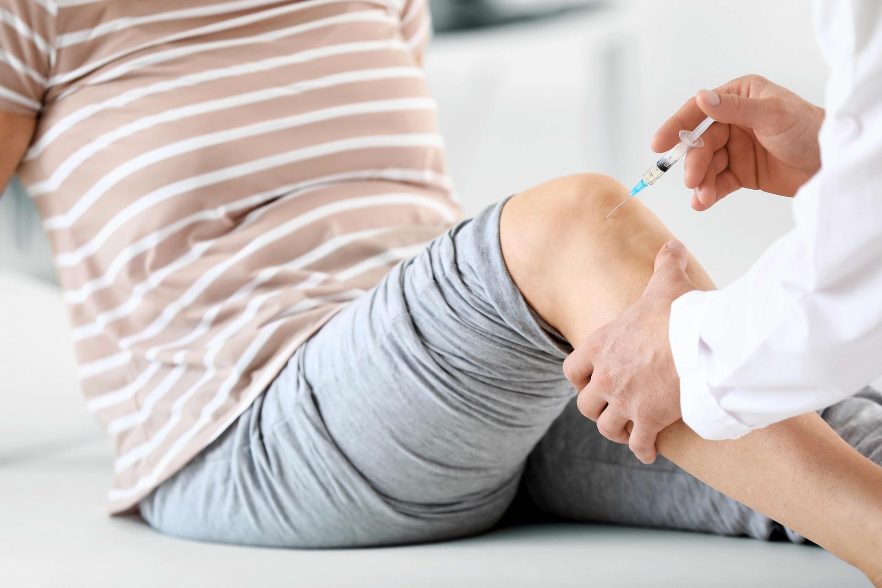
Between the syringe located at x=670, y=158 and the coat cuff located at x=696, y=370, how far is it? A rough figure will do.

0.29 m

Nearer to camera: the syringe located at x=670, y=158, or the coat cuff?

the coat cuff

